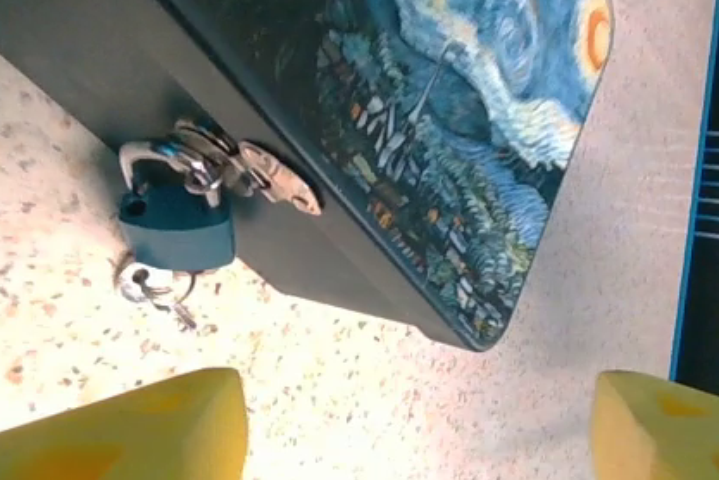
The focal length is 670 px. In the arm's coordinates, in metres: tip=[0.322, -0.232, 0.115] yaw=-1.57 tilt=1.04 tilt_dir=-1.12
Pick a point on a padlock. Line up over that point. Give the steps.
Padlock: pixel (176, 228)
Where the gripper would land: (33, 285)
Offset right in the picture ≈ 0.020 m
Offset up in the picture ≈ 0.013 m
Picture right, in the arm's axes = (cos(yaw), sin(yaw)) = (cos(-1.57), sin(-1.57)) = (0.001, -1.000)
Picture up, in the arm's axes = (-sin(yaw), cos(yaw)) = (1.000, 0.001)
Move = offset right × picture right + offset up × picture up = 0.020 × (0.001, -1.000) + 0.013 × (1.000, 0.001) = (0.013, -0.020) m
Target = tip + move = (0.322, -0.232) + (0.013, -0.020) = (0.335, -0.252) m
Distance to move = √(0.013² + (-0.020)²) = 0.024 m
Already lined up (within 0.02 m)? 0.024 ≥ 0.02, so no
